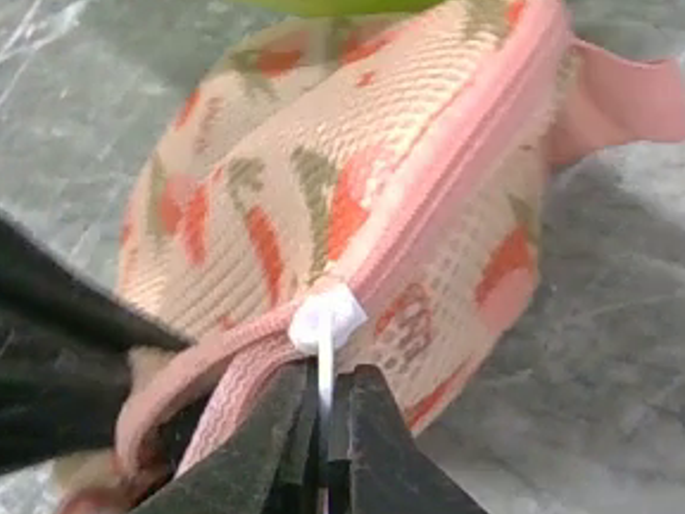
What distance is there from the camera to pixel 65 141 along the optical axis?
18.67 inches

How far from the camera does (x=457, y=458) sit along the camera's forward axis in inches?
13.16

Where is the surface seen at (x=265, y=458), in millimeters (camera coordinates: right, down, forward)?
(-7, 19, 101)

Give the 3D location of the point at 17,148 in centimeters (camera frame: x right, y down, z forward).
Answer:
(-15.3, -5.1, 49.0)

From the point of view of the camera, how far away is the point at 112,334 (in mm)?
202

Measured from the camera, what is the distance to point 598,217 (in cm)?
33.1

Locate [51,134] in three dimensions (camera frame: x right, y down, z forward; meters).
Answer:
(-0.134, -0.057, 0.481)

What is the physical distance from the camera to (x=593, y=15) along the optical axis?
0.352m

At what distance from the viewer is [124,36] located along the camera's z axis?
47.2 cm

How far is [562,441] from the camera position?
31.8 cm

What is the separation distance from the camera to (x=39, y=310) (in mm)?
192

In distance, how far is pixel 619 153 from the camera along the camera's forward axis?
0.333 metres
